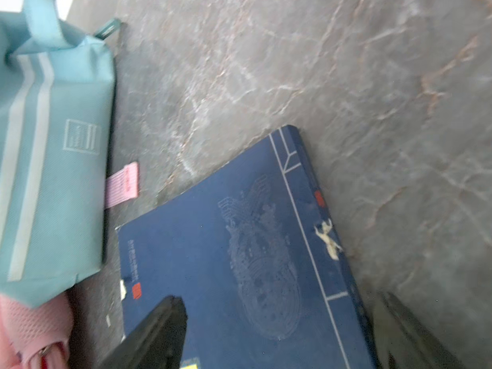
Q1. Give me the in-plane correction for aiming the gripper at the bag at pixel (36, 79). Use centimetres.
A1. 19.3 cm left; 4.1 cm up.

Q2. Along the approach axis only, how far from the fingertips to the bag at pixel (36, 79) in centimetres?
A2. 15.9 cm.

